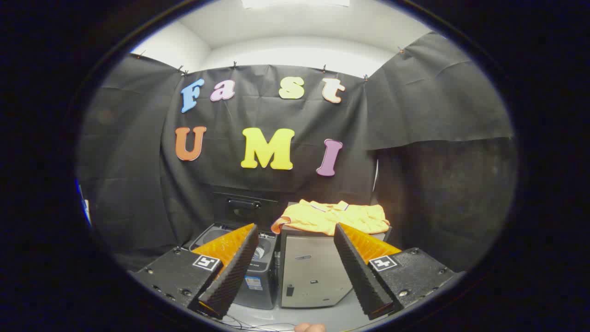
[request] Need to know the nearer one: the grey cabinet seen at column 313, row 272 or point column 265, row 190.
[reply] grey cabinet seen at column 313, row 272
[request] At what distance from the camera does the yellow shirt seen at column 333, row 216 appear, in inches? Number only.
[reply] 20.8
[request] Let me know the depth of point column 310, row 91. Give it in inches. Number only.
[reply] 40.0
